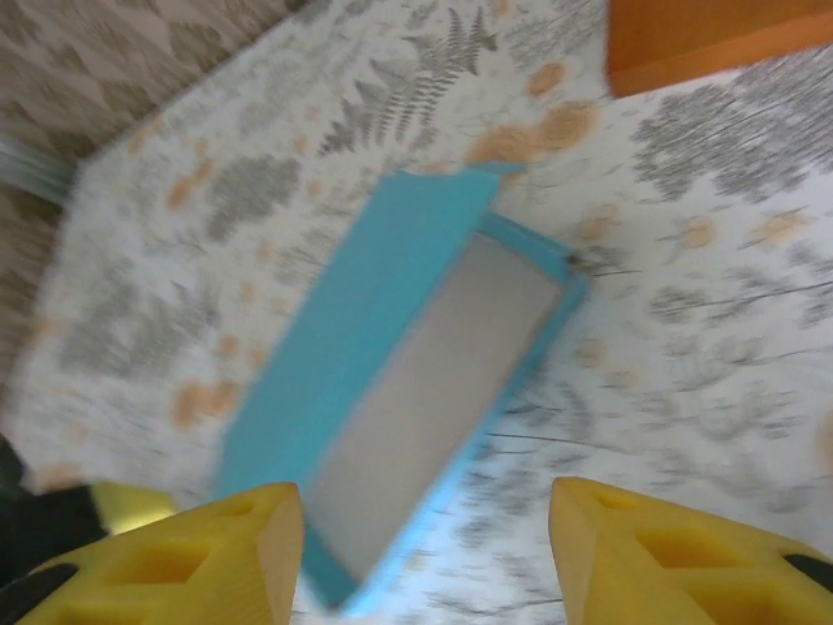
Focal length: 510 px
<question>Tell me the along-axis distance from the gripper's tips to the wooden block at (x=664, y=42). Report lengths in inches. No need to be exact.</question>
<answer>about 8 inches</answer>
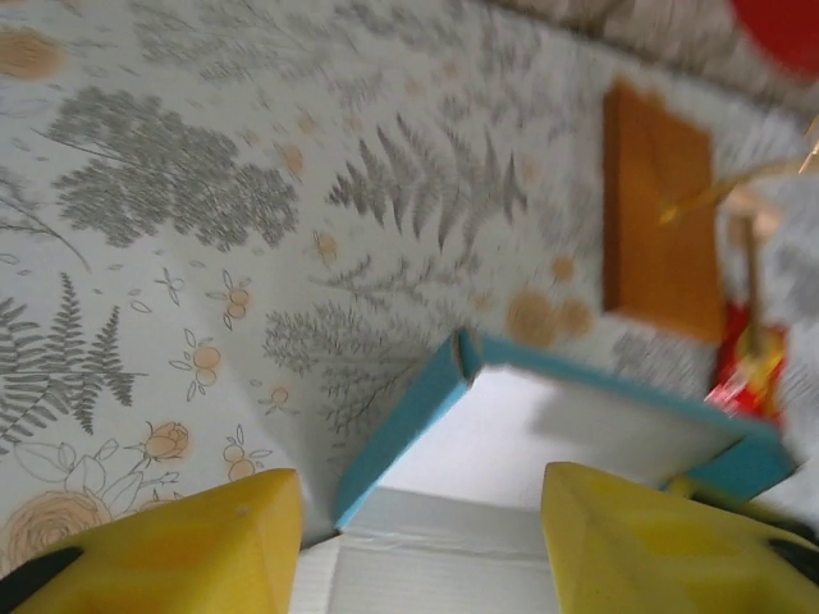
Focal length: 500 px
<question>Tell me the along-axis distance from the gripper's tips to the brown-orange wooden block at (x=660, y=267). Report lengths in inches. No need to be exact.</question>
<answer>about 12 inches</answer>
